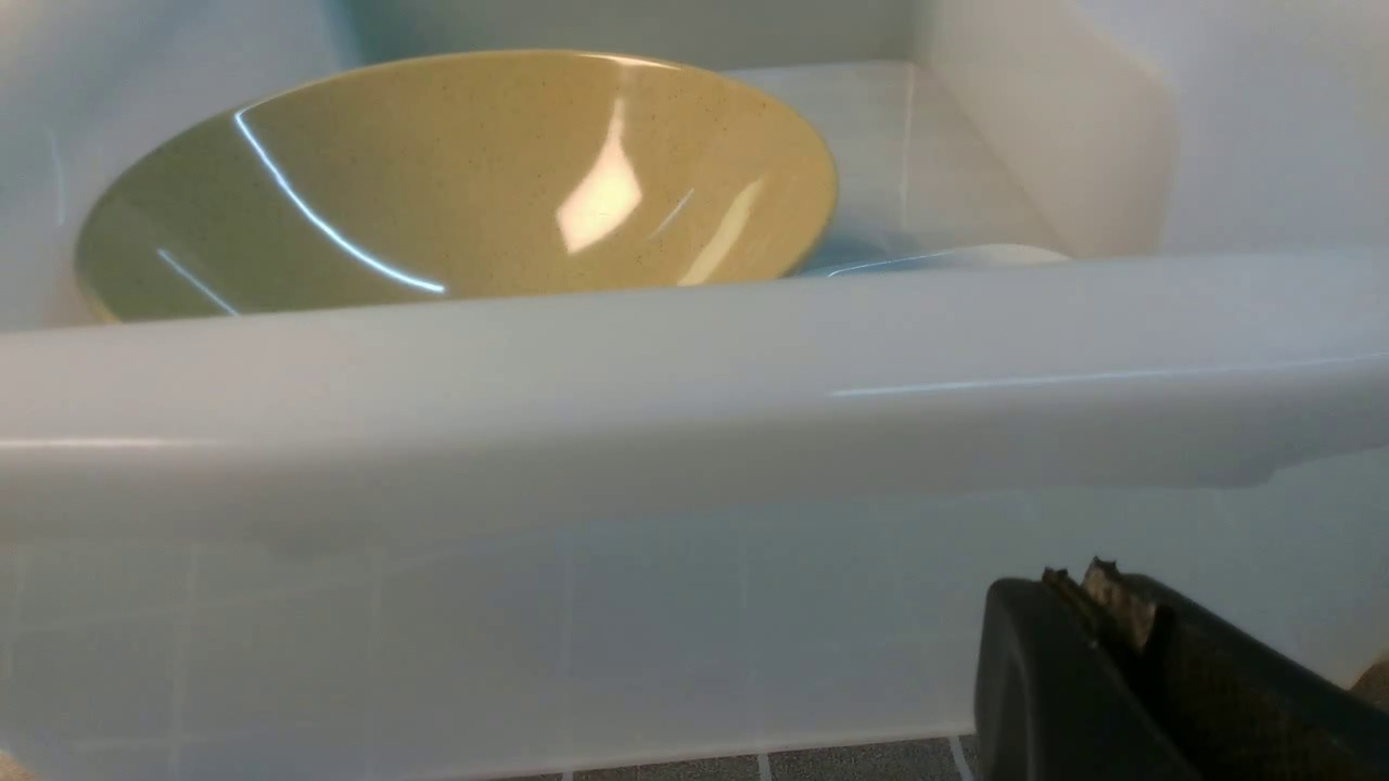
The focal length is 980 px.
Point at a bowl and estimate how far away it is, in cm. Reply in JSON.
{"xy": [455, 184], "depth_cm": 38.3}
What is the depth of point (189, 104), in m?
0.361
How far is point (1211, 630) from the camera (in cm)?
10.0
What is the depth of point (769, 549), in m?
0.165
